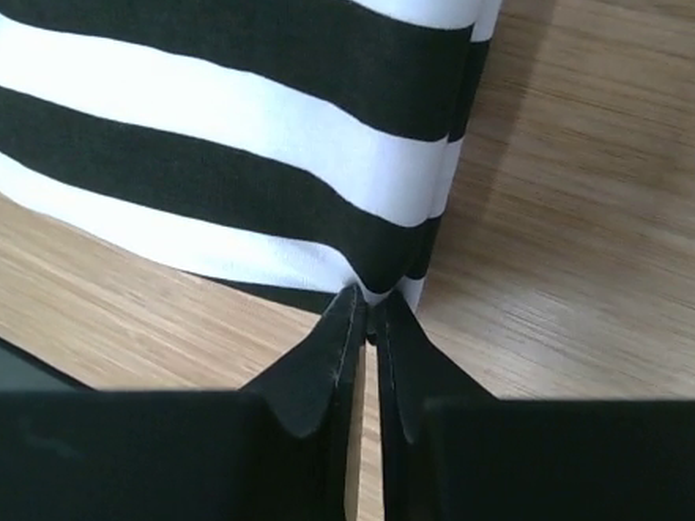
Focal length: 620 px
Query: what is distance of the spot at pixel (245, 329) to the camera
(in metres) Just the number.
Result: 0.192
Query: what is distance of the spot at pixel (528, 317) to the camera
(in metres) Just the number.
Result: 0.134
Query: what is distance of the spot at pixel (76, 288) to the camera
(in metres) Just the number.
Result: 0.232
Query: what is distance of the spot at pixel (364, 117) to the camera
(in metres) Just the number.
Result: 0.110
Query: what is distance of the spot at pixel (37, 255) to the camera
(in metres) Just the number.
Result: 0.233
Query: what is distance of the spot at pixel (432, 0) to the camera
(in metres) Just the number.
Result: 0.094
